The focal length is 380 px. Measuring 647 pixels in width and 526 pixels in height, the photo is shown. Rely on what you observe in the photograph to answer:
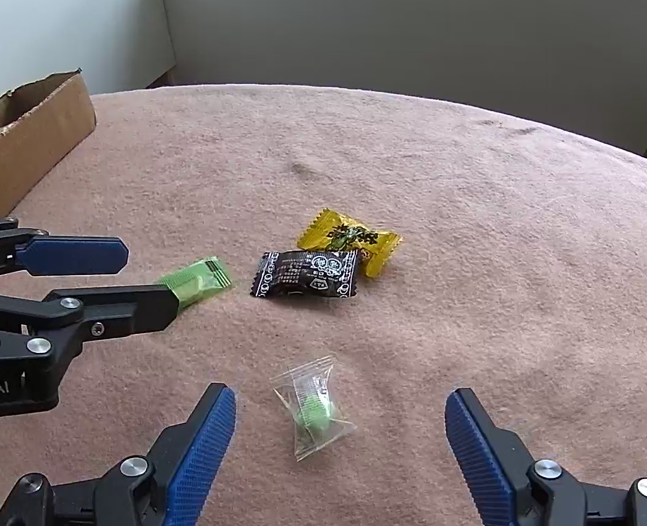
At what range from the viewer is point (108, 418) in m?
0.137

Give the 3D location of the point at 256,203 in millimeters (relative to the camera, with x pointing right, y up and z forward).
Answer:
(-40, 36, 225)

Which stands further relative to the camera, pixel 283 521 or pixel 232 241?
pixel 232 241

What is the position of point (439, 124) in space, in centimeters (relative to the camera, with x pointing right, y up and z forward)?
(9.1, 11.2, 28.0)

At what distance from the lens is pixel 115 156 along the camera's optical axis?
0.275 metres

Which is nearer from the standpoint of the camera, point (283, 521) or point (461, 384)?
point (283, 521)

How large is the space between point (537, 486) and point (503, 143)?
0.871 feet

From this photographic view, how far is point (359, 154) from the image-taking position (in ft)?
0.828

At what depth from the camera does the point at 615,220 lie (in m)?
0.211

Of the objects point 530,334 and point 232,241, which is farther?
point 232,241

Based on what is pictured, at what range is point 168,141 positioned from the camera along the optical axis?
279 millimetres

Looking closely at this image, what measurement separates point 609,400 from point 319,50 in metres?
0.769

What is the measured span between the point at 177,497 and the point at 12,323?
72mm

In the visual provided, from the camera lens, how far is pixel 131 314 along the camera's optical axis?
12.3 centimetres

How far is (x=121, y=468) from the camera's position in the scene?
6.7 centimetres

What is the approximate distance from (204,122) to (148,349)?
0.682 ft

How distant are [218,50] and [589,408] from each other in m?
0.883

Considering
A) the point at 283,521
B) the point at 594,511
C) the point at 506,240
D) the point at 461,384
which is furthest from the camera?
the point at 506,240

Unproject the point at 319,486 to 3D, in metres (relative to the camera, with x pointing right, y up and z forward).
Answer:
(-0.002, -0.081, 0.121)

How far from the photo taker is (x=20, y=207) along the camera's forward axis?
9.62 inches

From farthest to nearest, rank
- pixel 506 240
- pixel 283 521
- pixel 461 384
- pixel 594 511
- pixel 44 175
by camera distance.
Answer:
pixel 44 175 > pixel 506 240 > pixel 461 384 > pixel 283 521 > pixel 594 511

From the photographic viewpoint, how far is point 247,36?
700 mm

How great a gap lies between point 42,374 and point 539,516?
0.123 m
